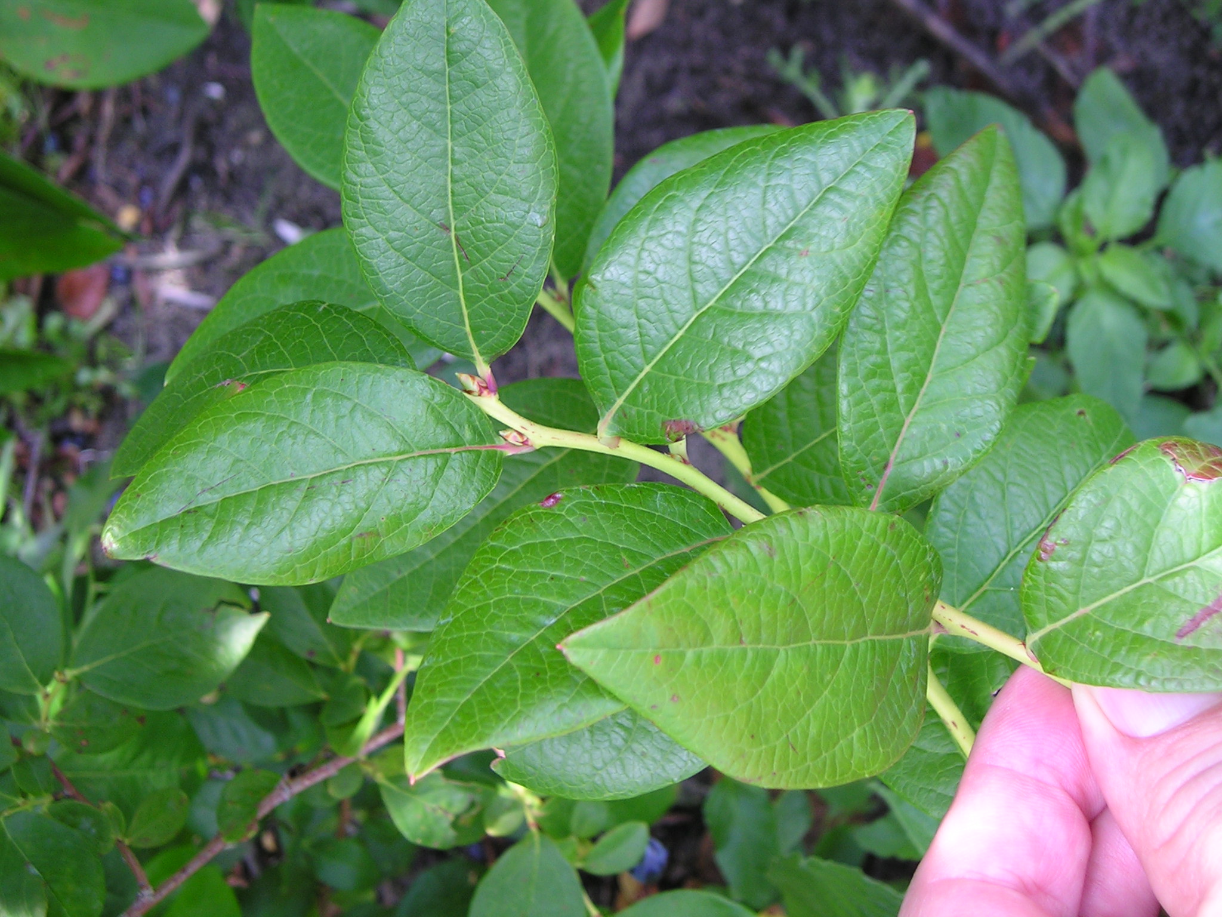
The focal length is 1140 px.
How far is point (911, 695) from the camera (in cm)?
15.1
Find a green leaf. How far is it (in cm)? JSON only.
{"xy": [308, 477], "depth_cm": 14.4}
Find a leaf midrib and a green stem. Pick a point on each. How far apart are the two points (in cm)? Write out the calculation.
Leaf midrib: pixel (936, 347), depth: about 16.6 cm
Green stem: pixel (614, 448), depth: about 16.5 cm
Gap in the image plane: about 4.9 cm
Depth gap = 16.6 - 16.5 = 0.1 cm
Distance = sqrt(gap in the image plane^2 + depth gap^2) = sqrt(4.9^2 + 0.1^2) = 4.9 cm
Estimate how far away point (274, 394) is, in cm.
14.3
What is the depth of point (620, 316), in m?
0.157
